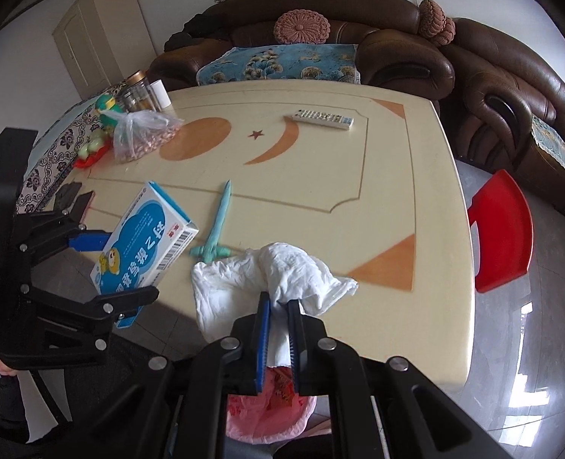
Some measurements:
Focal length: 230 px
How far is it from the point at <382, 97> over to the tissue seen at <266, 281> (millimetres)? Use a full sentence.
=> The actual distance between the point at <382, 97> and the tissue seen at <266, 281> is close to 700mm.
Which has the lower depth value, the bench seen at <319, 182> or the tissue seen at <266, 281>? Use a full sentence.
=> Between the bench seen at <319, 182> and the tissue seen at <266, 281>, the one closer to the camera is the tissue.
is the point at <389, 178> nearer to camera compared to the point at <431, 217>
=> Nope
